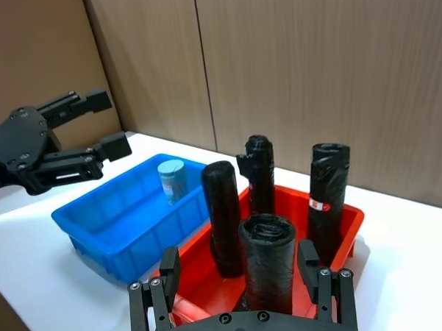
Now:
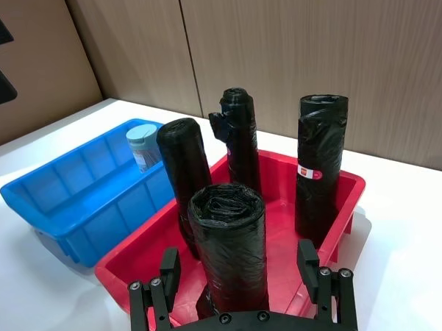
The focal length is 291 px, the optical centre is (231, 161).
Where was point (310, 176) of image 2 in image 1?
[320, 208]
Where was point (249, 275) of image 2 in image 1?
[282, 282]
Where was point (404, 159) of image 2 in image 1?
[397, 194]
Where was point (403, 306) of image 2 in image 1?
[398, 317]
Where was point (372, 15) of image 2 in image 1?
[366, 77]
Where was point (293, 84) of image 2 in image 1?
[301, 128]
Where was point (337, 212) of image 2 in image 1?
[342, 239]
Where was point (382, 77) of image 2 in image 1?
[375, 126]
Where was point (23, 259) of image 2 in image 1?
[69, 276]
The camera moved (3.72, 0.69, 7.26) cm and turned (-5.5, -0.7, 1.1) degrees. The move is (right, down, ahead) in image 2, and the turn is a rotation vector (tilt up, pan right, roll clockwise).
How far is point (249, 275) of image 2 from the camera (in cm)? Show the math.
Same point in image 1: (282, 282)
Lens distortion: small
Corrected for the turn = (282, 282) rotated by (5.5, 0.7, -1.1) degrees = (286, 250)
Parallax in x = 286 - 249 = 37 px
Pixels from centre = 286 - 231 = 55 px
Depth = (focal length * move right - pixels from centre * move ahead) / parallax = (291 * 3.72 - 55 * 7.26) / 37 = (1082.52 - 399.3) / 37 = 683.22 / 37 = 18.5 cm
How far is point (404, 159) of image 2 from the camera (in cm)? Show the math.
Same point in image 1: (397, 194)
Lens distortion: small
Corrected for the turn = (397, 194) rotated by (5.5, 0.7, -1.1) degrees = (401, 163)
Parallax in y = 163 - 159 = 4 px, too small to triangulate
Estimated depth ≈ 44.7 cm
